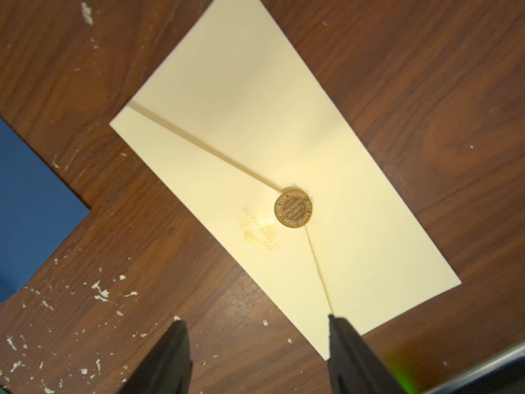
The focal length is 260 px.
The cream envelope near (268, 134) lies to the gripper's right.
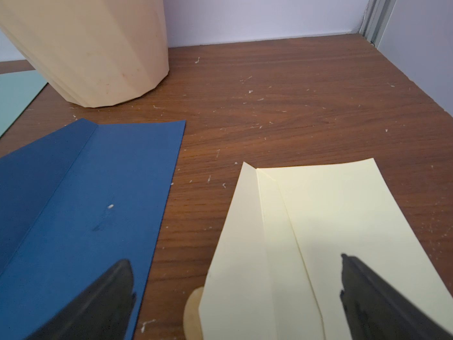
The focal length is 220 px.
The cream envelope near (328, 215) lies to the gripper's right.
